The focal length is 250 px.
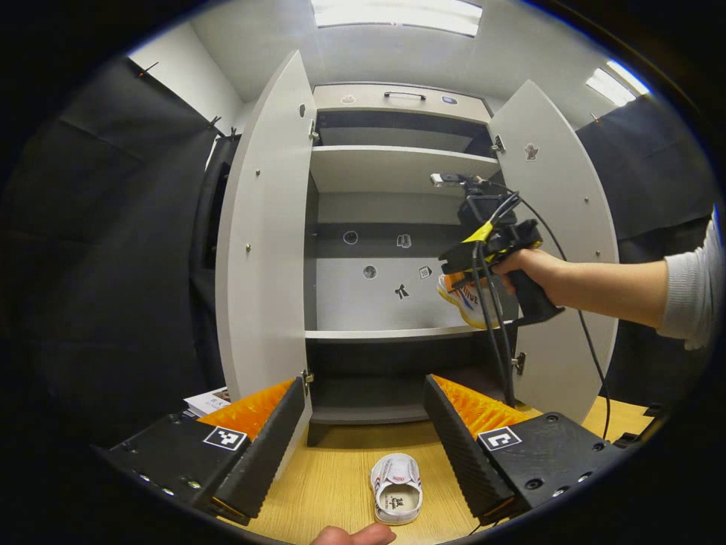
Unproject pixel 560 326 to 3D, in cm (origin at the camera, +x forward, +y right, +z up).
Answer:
(30.8, 34.3, -10.7)

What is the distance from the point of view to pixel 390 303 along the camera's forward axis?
2.159ft

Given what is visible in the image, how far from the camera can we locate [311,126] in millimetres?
446

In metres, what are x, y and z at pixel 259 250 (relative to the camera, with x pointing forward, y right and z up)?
(0.250, -0.115, 0.028)

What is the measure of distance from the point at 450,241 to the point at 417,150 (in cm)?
31.1

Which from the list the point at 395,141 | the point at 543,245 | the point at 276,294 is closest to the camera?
the point at 276,294

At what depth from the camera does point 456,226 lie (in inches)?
26.22

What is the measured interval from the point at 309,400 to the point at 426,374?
0.350m

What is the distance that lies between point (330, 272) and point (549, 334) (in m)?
0.559

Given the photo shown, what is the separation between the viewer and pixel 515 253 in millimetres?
252

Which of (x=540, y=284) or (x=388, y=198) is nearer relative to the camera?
(x=540, y=284)

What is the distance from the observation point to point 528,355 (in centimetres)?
38.3

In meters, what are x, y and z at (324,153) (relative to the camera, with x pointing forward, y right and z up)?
(0.486, -0.089, 0.308)

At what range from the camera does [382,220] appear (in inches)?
26.39

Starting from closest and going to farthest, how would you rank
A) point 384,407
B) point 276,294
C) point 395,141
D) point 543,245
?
point 276,294 → point 543,245 → point 384,407 → point 395,141

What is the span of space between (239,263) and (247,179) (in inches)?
3.83

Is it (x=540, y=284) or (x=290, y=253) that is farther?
(x=290, y=253)

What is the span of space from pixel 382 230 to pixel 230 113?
150.3cm

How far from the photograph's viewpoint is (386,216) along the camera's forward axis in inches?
26.41

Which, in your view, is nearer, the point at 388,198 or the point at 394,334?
the point at 394,334

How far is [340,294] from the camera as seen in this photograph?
2.172 feet

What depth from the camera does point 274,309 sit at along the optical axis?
28.9 cm

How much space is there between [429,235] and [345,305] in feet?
1.076
